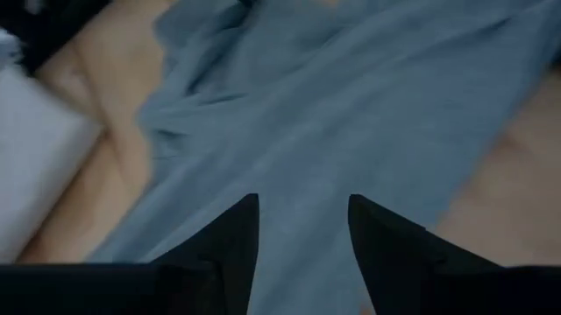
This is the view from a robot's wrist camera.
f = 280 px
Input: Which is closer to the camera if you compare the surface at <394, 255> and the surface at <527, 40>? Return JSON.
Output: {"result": "surface at <394, 255>"}
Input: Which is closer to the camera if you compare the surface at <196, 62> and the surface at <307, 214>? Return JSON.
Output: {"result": "surface at <307, 214>"}
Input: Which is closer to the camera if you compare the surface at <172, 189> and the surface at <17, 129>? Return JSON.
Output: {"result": "surface at <172, 189>"}
